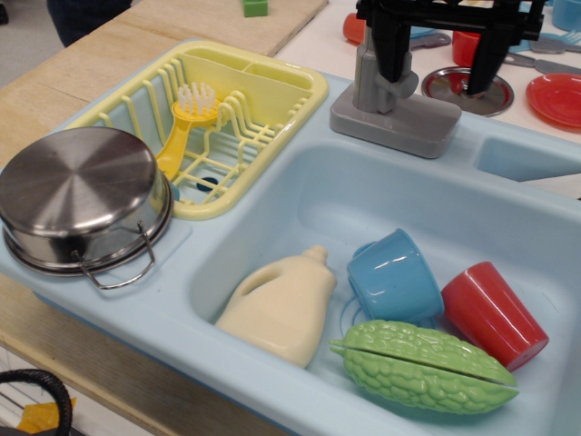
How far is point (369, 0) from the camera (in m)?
0.316
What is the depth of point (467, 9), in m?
0.303
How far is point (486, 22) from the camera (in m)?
0.298
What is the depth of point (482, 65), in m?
0.311
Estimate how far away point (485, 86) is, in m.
0.324
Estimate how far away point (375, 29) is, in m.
0.315
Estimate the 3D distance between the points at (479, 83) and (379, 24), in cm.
6.8
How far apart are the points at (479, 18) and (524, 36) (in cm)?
2.6
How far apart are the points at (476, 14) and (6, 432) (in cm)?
31.7
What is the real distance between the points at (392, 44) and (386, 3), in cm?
2.3
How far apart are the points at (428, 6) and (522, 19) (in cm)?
5.0
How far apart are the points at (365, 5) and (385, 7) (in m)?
0.014
